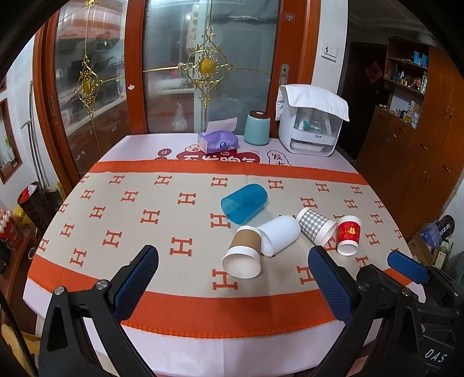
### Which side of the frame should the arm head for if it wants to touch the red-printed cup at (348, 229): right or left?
right

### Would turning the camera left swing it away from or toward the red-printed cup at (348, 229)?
away from

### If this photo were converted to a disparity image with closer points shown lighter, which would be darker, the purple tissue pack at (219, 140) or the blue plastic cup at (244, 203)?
the purple tissue pack

